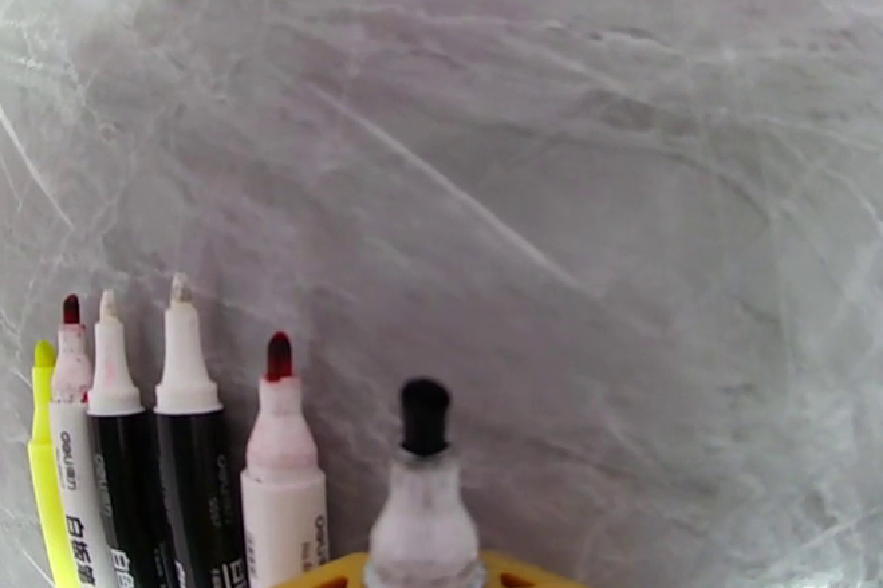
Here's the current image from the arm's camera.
Operator: With respect to the gripper, is the pen at (197, 477) located on the left or on the right?
Robot: left
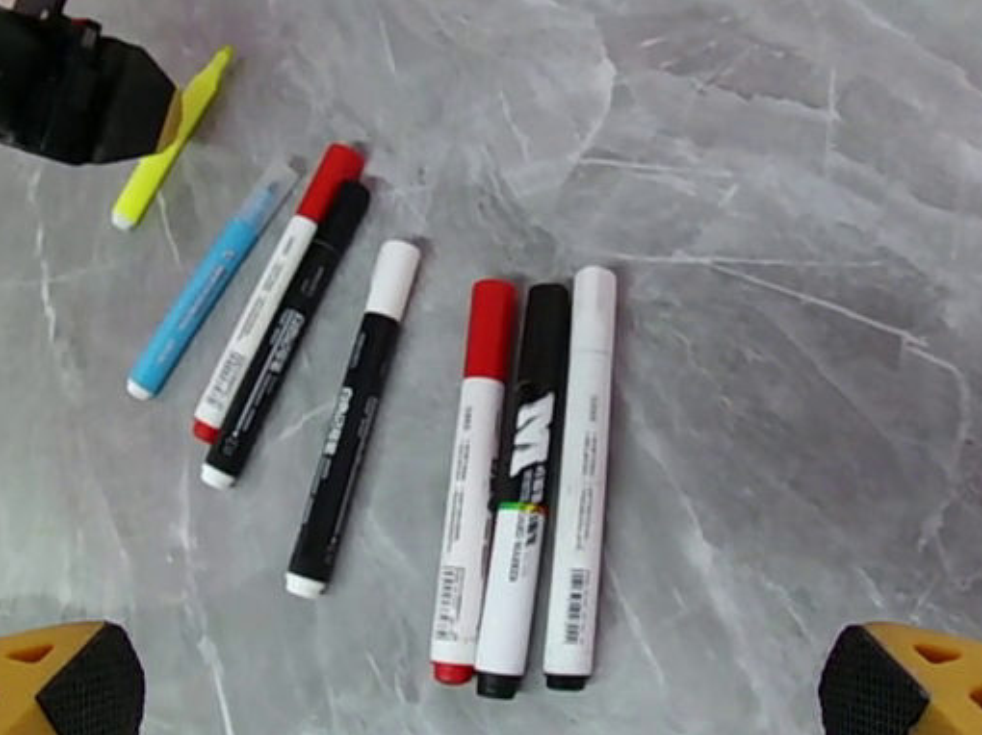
Operator: With respect to the gripper, is the yellow pen located on the left or on the right?
Robot: left
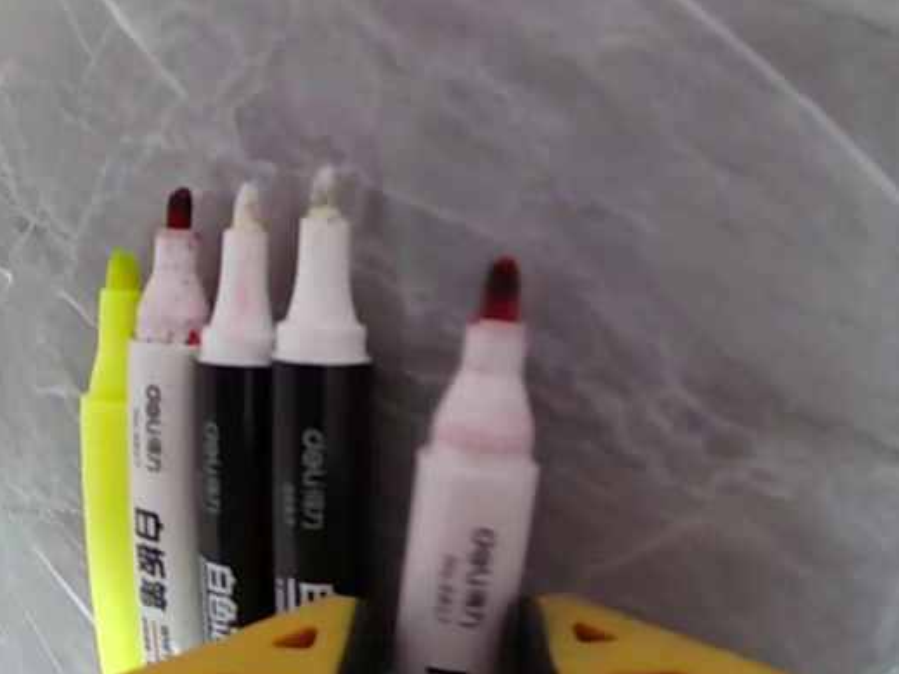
Operator: With respect to the gripper, is the black-ended pen at (319, 338) located on the left or on the right?
Robot: left
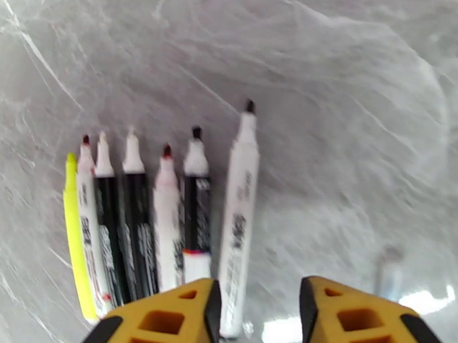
Operator: With respect to the gripper, is the white pen at (244, 160) located on the left or on the right?
Robot: left
